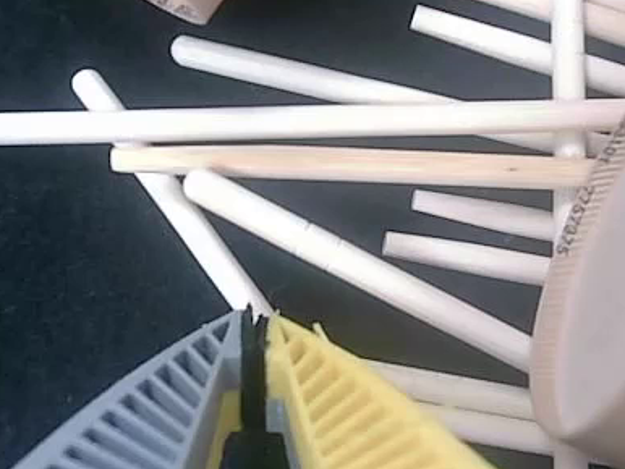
Find the distance between point (562, 147) and the camera. (in centimetres) A rough figure will do.
About 13 centimetres.
Point (104, 277) closer than 25 centimetres to the lens? Answer yes or no.
Yes.
Estimate how far point (131, 342) lies from point (491, 308) in the physical scene. (in centimetres) A rough figure will do.
About 7 centimetres.
Point (131, 342) vs point (196, 345): is the first one nearer the camera? Answer yes or no.
No.
